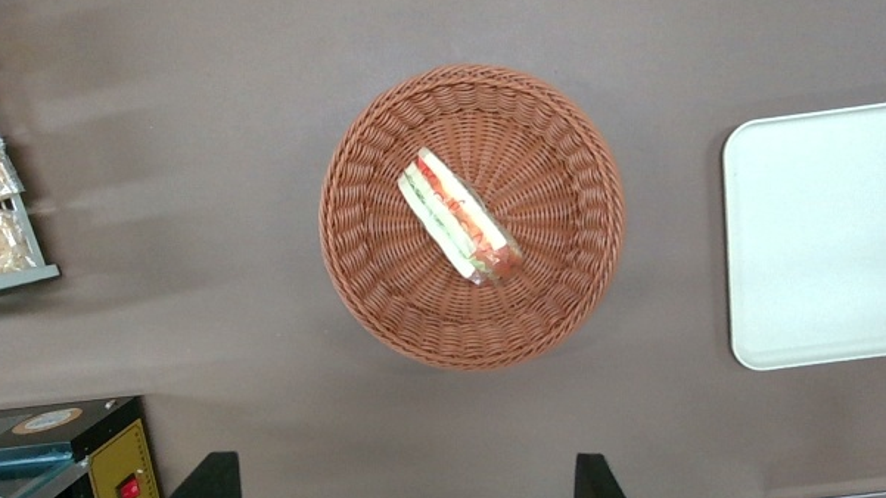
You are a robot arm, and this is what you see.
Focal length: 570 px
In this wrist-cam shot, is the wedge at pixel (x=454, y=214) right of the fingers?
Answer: yep
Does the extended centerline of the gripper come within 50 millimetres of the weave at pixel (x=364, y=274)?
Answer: nope
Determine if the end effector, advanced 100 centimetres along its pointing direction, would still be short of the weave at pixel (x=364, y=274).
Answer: nope
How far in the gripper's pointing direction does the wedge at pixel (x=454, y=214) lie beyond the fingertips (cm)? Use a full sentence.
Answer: Ignoring sideways offset, the wedge at pixel (x=454, y=214) is ahead of the fingertips along the approach axis by 35.5 centimetres.
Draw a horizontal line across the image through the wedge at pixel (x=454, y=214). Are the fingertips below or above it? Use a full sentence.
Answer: The fingertips appear below the wedge at pixel (x=454, y=214) in the image.
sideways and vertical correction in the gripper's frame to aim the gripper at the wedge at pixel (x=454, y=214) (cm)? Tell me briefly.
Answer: Shift 1.4 centimetres right and 5.2 centimetres up.
